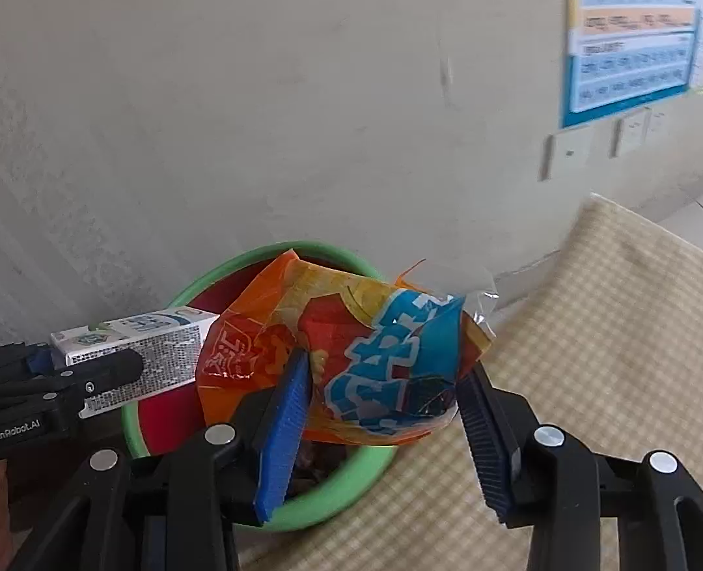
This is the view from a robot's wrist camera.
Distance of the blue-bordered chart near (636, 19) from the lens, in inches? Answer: 15.3 in.
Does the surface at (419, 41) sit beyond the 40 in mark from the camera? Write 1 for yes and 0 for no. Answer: 0
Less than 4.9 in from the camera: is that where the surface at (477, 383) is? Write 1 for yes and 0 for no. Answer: 1
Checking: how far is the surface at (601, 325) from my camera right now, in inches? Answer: 10.7 in.
